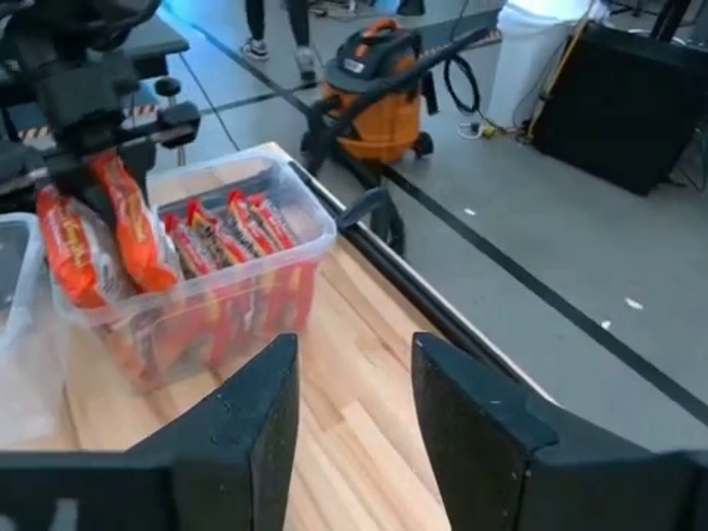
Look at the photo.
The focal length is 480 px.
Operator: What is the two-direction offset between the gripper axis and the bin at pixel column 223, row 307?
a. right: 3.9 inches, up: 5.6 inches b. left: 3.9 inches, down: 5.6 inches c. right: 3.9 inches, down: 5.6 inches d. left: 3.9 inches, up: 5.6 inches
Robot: b
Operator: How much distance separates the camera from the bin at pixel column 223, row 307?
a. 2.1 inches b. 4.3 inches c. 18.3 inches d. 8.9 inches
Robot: c
